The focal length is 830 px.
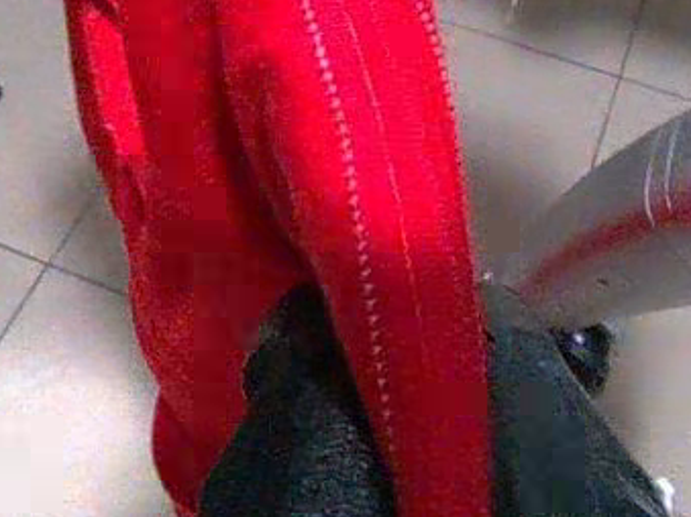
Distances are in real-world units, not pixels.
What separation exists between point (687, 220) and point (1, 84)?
0.89m

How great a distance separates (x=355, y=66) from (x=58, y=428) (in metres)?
0.85

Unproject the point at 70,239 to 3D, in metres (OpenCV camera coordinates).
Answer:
(-0.312, -0.021, 0.932)

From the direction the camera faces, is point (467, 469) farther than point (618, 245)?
No

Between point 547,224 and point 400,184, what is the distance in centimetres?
49.2

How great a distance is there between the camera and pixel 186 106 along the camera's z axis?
3.36 inches

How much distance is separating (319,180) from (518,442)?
0.081 feet

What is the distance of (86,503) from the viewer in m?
0.81

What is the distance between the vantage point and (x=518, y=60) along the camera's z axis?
114.0 cm

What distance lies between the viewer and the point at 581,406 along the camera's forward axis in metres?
0.07

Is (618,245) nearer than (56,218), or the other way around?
(618,245)

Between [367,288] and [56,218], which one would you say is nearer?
[367,288]

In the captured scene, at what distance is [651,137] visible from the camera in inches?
16.98

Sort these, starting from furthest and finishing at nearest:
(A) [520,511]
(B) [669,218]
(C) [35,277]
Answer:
(C) [35,277] → (B) [669,218] → (A) [520,511]

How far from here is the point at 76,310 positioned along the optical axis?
0.90 meters

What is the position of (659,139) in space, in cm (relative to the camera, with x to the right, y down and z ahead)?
(15.9, -6.0, 42.2)

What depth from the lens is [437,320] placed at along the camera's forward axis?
0.06 metres

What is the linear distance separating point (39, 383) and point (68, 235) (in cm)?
17.5

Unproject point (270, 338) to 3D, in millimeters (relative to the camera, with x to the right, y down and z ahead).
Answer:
(-7, 7, 73)

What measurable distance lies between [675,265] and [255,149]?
1.300 feet

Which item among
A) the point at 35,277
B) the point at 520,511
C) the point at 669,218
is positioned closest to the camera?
the point at 520,511

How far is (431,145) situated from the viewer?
0.206 feet

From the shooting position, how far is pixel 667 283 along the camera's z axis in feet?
1.47
